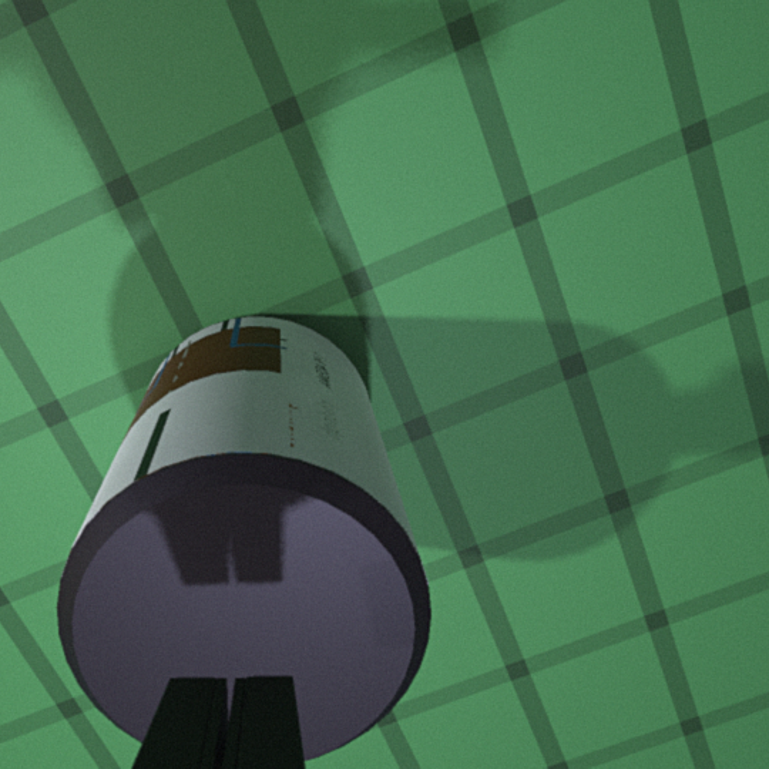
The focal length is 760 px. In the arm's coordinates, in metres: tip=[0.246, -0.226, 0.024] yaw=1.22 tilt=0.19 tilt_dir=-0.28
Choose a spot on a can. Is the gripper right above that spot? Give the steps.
Can: pixel (249, 540)
Where the gripper would land: (243, 594)
Gap right in the image ~ 0.002 m
Gap up in the image ~ 0.011 m
Image right, in the arm's axes = (cos(yaw), sin(yaw)) = (cos(1.22), sin(1.22)) = (0.344, 0.939)
Image up, in the arm's axes = (-sin(yaw), cos(yaw)) = (-0.939, 0.344)
Move = gap right * image right + gap up * image up = 0.002 * (0.344, 0.939) + 0.011 * (-0.939, 0.344) = (-0.010, 0.006) m
New position = tip + move = (0.246, -0.226) + (-0.010, 0.006) = (0.236, -0.220) m
Distance to move = sqrt((-0.010)**2 + 0.006**2) = 0.012 m
Lined up (within 0.02 m)? 0.012 < 0.02, so yes
